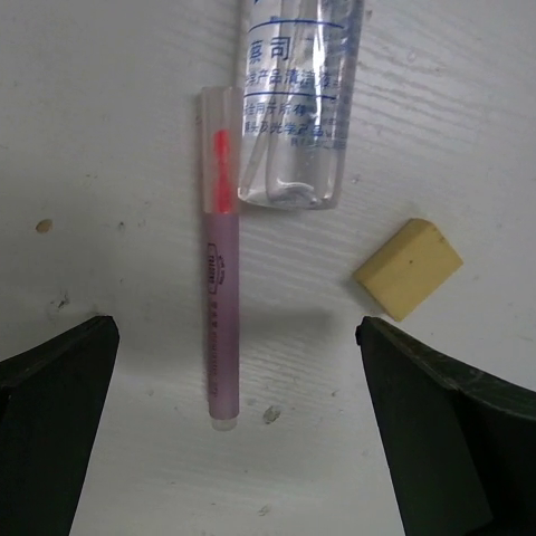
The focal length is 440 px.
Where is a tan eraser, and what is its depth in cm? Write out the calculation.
Pixel: (405, 270)
Edges: (375, 299), (442, 237)
Size in pixels = √((442 - 375)² + (299 - 237)²) = 91 px
Real size ≈ 3.2 cm
Depth = focal length × real size / size in pixels = 440 × 3.2 / 91 = 15.5 cm
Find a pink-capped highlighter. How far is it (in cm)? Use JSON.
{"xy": [222, 108], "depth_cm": 13.3}
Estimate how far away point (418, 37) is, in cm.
14.4
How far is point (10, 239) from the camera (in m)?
0.140
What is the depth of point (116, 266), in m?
0.147
